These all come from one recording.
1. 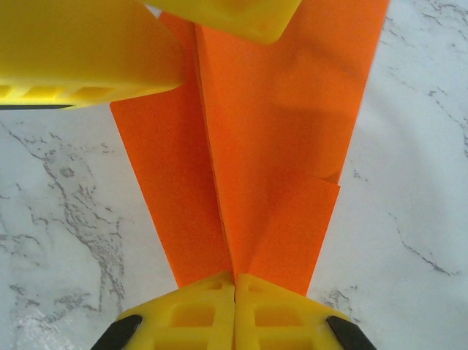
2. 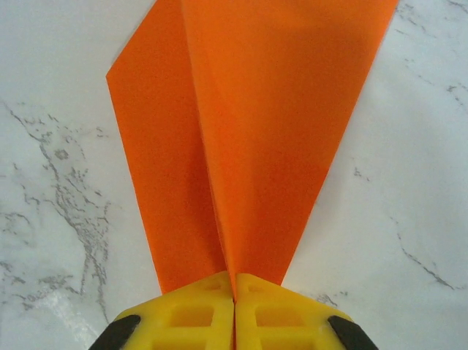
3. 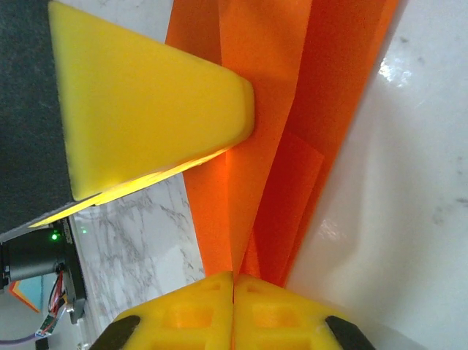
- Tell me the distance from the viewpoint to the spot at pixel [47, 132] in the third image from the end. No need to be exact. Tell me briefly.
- 5 inches or so.
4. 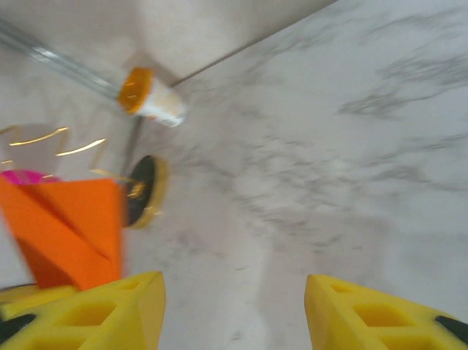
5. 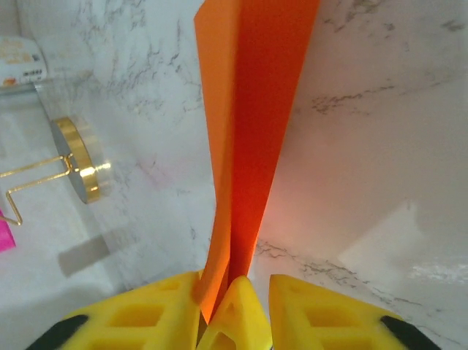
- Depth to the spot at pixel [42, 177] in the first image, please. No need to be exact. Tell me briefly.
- Somewhere near 4 inches.
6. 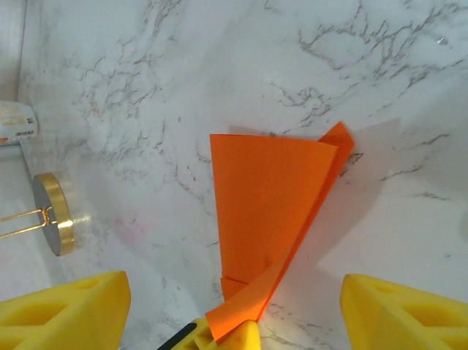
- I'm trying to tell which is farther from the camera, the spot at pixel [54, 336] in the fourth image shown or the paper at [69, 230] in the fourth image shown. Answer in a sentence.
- The farther one is the paper at [69, 230] in the fourth image shown.
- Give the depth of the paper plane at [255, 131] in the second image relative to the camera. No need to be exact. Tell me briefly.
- Approximately 4 inches.
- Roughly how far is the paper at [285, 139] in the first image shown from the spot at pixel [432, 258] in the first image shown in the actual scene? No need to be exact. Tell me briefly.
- It comes to 3 inches.
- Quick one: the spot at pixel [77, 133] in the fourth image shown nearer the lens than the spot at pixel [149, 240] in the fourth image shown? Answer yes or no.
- no
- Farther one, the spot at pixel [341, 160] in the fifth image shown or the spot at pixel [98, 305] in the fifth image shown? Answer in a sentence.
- The spot at pixel [341, 160] in the fifth image shown is more distant.
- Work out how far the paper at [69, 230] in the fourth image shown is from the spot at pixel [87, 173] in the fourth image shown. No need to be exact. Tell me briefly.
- Somewhere around 23 inches.
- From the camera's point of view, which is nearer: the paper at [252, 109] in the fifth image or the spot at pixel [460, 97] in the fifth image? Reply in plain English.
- The spot at pixel [460, 97] in the fifth image, I think.
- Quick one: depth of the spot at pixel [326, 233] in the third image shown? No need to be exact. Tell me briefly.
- Maybe 3 inches.
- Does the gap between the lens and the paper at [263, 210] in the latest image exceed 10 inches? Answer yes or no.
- no
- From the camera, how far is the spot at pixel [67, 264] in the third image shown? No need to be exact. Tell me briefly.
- I'd say 14 inches.
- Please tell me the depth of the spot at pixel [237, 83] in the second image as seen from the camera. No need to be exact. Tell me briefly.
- Depth: 4 inches.
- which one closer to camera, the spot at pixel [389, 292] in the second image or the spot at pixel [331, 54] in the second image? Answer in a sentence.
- The spot at pixel [389, 292] in the second image is closer.
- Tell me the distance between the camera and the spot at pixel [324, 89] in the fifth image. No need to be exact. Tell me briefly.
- It's 4 inches away.
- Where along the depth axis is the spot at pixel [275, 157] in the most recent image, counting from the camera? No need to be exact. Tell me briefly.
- 6 inches.
